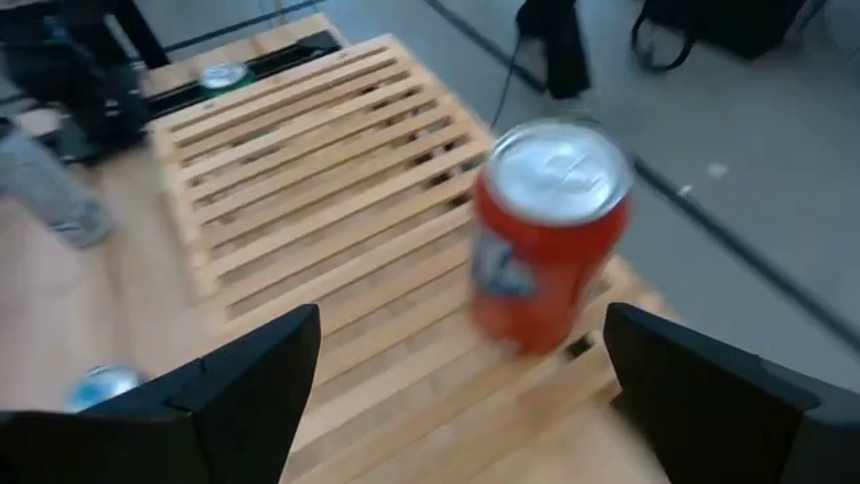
1. What is the distance between the camera and the can near (554, 182) in m? Answer in a sentence.
The scene depth at the can near (554, 182) is 0.170 m.
2. How much jaw opening does the can near (554, 182) require in m? Answer in a sentence.
Width-wise, the can near (554, 182) comes in at 0.060 m.
